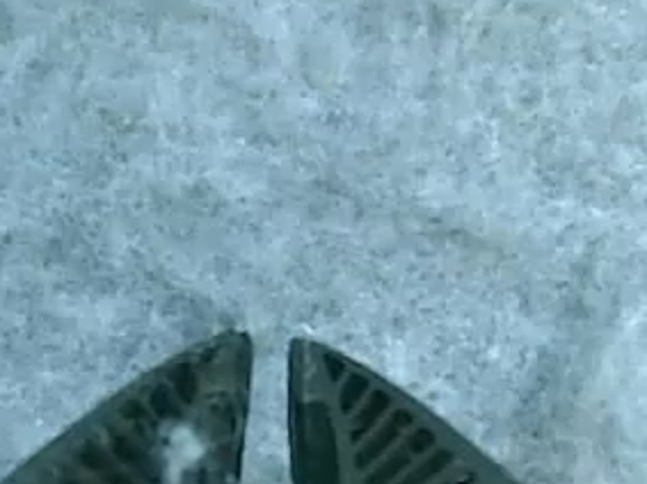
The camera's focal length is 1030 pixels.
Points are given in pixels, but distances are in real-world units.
| straight-line distance the spot at pixel (442, 323) to the spot at pixel (161, 26) | 5.5 cm |
| the spot at pixel (392, 14) depth value | 13.9 cm |
| real distance the spot at pixel (392, 14) to the spot at pixel (435, 158) | 2.1 cm |
| Euclidean distance the spot at pixel (97, 364) to the spot at pixel (629, 42) | 8.3 cm |
| the spot at pixel (161, 26) distance to camera | 13.8 cm |
